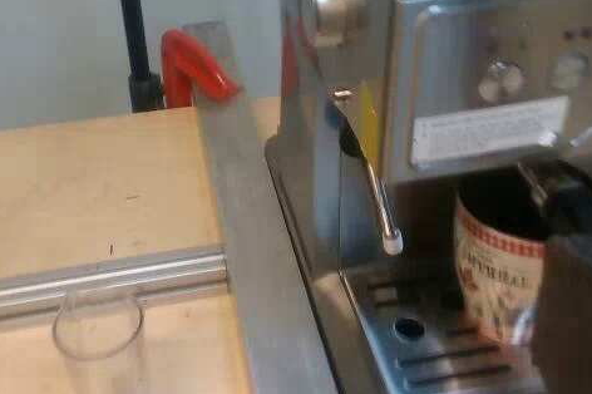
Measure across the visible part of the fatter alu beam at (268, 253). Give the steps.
Physical span ≈ 4.9 cm
Endpoints: (227, 265), (291, 247)
Span in pixels = √((291 - 227)² + (265 - 247)²) = 66 px
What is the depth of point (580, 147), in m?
0.351
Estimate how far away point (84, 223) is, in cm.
67.0
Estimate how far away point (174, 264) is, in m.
0.589
